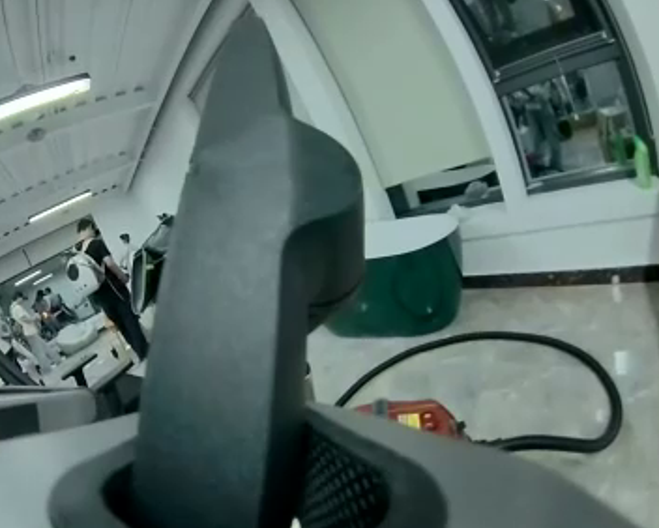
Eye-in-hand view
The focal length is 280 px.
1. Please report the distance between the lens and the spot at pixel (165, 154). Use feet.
11.0 feet
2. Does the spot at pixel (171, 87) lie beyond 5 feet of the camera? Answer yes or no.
yes
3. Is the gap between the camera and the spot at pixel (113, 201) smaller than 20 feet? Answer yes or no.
yes
